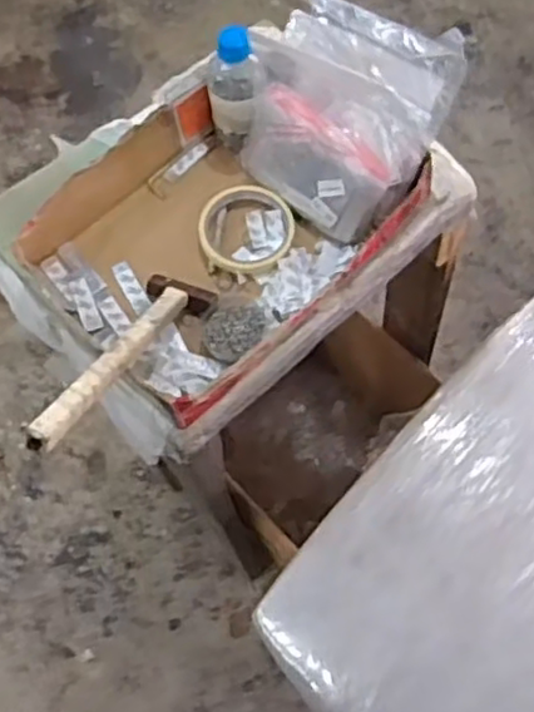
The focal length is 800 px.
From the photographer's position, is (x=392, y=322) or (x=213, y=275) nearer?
(x=213, y=275)

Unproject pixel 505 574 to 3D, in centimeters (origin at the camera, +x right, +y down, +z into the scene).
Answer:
(22.6, 20.5, 75.7)

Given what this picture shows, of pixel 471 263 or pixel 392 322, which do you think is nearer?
pixel 392 322

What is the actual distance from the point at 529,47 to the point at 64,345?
1694mm

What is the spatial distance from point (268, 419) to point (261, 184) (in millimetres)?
694

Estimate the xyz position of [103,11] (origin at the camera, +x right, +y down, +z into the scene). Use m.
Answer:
(-0.444, -0.935, 2.127)

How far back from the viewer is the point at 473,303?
5.390 feet

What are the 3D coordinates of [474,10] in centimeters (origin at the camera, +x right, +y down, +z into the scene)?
(55.3, -92.3, 202.9)

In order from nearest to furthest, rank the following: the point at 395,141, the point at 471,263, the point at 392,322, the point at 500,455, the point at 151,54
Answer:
the point at 395,141 → the point at 500,455 → the point at 392,322 → the point at 471,263 → the point at 151,54

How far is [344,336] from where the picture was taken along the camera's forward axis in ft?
4.30

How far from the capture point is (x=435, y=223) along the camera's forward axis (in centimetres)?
78.9

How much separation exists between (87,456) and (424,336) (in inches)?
29.13

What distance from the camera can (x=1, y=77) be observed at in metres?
1.99

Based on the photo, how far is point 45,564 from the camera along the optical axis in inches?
58.68

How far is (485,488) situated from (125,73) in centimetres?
154.9

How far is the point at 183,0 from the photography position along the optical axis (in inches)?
83.93

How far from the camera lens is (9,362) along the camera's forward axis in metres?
1.68

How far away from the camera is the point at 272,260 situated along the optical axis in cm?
75.4

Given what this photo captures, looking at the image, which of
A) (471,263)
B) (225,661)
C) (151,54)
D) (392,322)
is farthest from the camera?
(151,54)

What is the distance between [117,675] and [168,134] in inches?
38.54

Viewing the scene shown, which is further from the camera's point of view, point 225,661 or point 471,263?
point 471,263

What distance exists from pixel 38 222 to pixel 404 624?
19.84 inches

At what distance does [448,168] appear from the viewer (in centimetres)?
78.5
